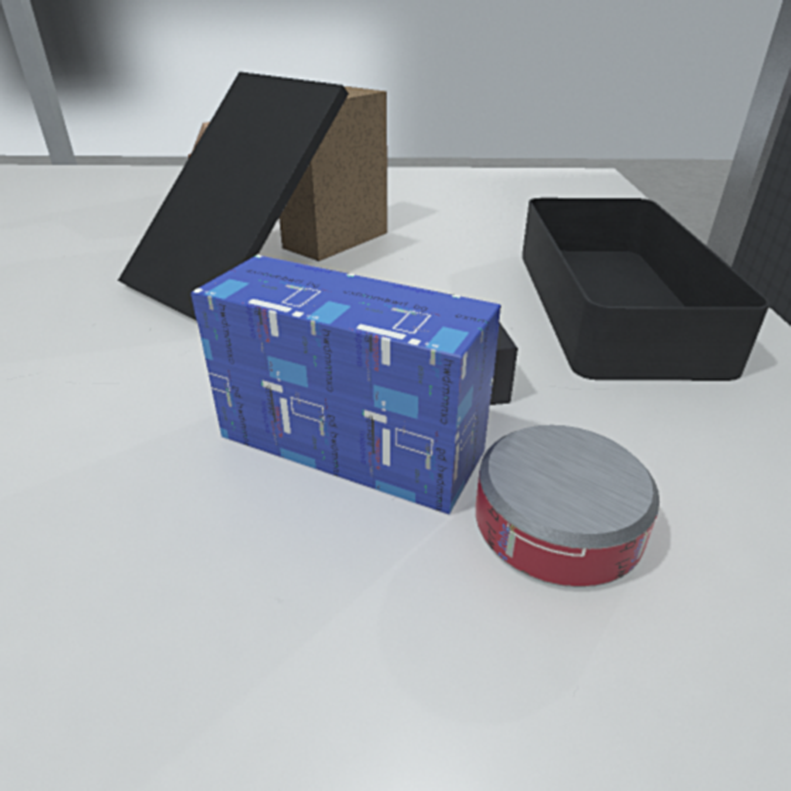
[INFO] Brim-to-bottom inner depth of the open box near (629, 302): 5 centimetres
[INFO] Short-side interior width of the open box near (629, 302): 12 centimetres
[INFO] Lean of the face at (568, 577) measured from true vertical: 0°
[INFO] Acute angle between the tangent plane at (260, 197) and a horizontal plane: 43°
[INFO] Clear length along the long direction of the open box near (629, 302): 24 centimetres
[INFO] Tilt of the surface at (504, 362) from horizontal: 90°
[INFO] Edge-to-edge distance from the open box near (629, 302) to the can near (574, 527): 10 centimetres
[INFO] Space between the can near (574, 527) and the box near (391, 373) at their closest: 1 centimetre
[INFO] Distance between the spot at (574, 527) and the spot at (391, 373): 11 centimetres
